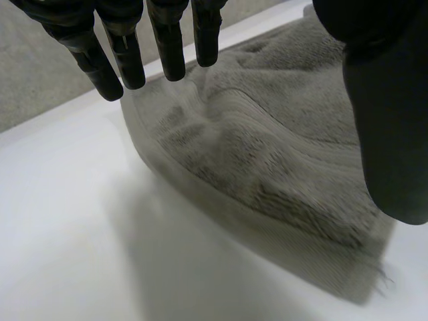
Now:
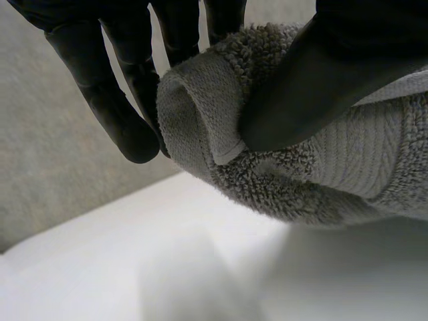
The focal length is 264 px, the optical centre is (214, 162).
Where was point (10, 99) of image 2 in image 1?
out of view
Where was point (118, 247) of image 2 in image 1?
out of view
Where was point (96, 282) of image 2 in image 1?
out of view
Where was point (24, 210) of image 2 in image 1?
out of view
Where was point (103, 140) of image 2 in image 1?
out of view
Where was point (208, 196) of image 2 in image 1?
[73, 119]
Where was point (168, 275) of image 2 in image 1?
[9, 186]
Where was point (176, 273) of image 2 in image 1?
[17, 182]
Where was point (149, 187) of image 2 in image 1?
[19, 125]
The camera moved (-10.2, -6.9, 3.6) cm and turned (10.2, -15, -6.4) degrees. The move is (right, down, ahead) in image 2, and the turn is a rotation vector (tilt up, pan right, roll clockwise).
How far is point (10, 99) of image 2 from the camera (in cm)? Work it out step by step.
Same point in image 1: out of view, so can't triangulate
Depth ≈ 52.3 cm
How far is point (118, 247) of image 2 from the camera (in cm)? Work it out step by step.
Same point in image 1: out of view, so can't triangulate
Depth ≈ 41.1 cm
